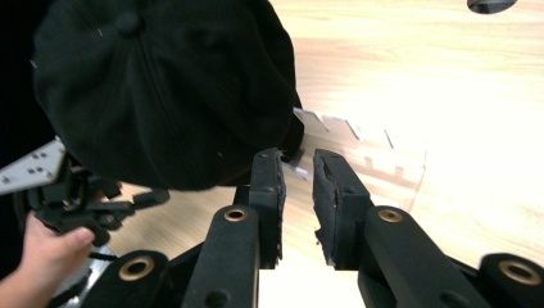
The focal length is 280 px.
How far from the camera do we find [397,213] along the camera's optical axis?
0.072 meters

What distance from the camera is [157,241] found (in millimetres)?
430

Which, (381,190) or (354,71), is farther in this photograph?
(354,71)

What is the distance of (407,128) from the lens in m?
0.320

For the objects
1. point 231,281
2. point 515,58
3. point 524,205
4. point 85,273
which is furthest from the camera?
point 85,273

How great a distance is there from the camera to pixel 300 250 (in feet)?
1.082

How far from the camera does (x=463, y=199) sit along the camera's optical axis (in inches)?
10.58

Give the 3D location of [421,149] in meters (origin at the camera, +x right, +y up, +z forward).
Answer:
(0.165, 0.006, 0.304)

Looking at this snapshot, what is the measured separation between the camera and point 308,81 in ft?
1.346

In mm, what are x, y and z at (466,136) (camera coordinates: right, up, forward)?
(205, 19, 289)

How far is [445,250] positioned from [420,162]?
9.2 centimetres

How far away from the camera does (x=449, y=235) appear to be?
0.865 feet

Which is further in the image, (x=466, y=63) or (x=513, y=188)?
(x=466, y=63)

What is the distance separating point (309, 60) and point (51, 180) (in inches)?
14.13

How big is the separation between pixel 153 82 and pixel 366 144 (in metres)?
0.255

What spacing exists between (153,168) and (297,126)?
0.188m

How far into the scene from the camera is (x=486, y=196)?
0.262 meters
